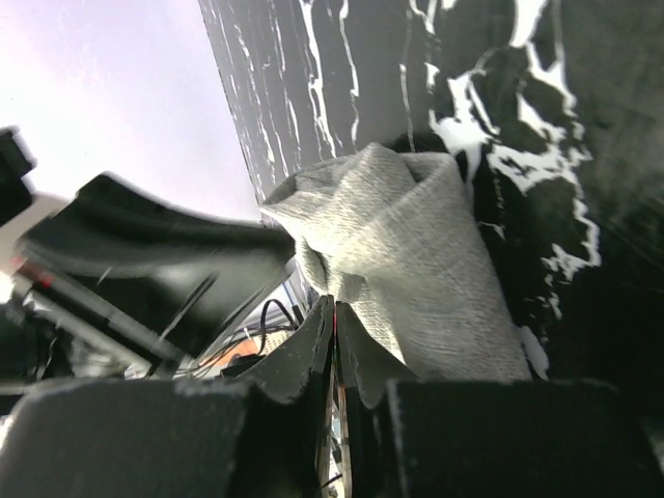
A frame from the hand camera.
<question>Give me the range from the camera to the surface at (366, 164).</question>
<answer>4.3 in</answer>
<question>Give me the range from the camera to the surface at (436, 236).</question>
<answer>3.8 in</answer>
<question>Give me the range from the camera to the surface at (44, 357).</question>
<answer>9.5 in</answer>
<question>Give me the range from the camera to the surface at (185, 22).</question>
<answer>20.4 in</answer>
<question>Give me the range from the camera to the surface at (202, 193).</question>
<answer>27.6 in</answer>
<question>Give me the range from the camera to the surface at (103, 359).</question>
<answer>9.6 in</answer>
